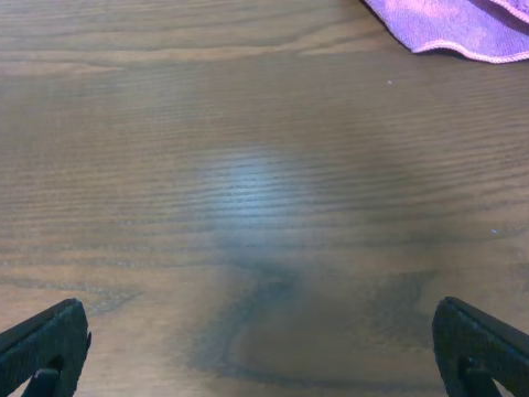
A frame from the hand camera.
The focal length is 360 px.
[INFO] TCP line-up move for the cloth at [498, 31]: Right 0.184 meters / up 0.074 meters.
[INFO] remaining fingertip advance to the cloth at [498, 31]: 0.227 meters.
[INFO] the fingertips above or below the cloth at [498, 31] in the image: Below.
